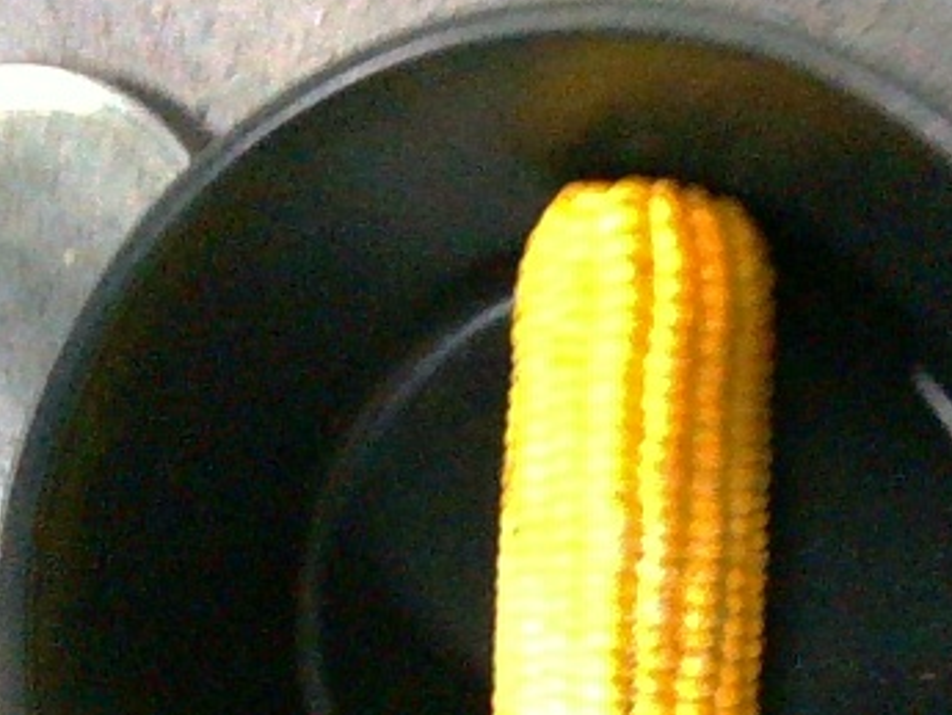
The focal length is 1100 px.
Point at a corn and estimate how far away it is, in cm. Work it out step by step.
Pixel: (636, 605)
Edges: (494, 619), (761, 635)
Size in the image = sqrt((761 - 494)^2 + (635 - 619)^2) = 267 px
Physical size ≈ 4.7 cm
Depth = focal length * physical size / size in the image = 1100 * 4.7 / 267 = 19.4 cm
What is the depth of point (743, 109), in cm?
16.6
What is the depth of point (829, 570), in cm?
21.1
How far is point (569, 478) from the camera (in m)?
0.185
